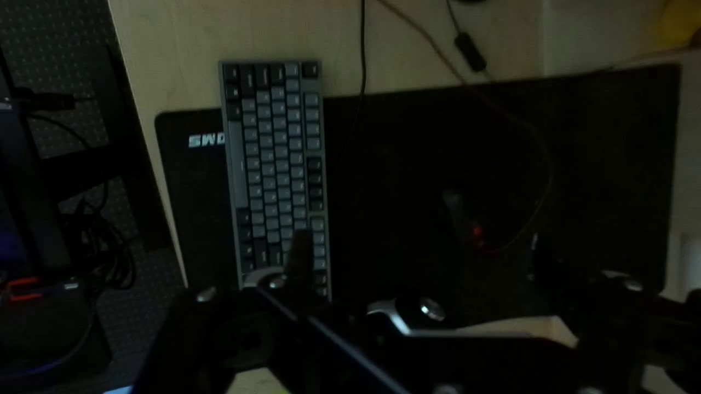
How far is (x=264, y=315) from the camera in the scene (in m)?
0.111

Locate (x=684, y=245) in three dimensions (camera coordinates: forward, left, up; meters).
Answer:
(0.702, -0.581, -0.081)

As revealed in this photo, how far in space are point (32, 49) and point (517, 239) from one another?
4.372 feet

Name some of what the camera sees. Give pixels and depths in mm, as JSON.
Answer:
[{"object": "mat", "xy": [394, 148], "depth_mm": 591}, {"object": "mouse", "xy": [463, 219], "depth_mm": 599}, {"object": "keyboard", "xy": [274, 158], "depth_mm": 533}]

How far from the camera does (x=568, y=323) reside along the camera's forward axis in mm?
136

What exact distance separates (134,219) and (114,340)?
1.468ft

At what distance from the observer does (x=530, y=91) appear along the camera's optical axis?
60.9 cm

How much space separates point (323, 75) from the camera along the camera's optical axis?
0.549 metres

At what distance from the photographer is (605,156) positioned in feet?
2.128

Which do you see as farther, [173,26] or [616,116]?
[616,116]

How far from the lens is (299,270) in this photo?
0.126 meters

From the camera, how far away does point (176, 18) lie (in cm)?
50.2

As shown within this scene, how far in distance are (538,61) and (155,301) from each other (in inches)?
52.39

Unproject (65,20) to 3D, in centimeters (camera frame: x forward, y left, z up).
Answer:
(111.7, 79.2, 49.7)

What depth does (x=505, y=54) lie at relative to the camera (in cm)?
59.7

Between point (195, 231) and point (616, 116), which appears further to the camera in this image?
point (616, 116)

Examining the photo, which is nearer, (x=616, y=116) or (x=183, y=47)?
(x=183, y=47)

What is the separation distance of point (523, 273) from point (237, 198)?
48.1 cm
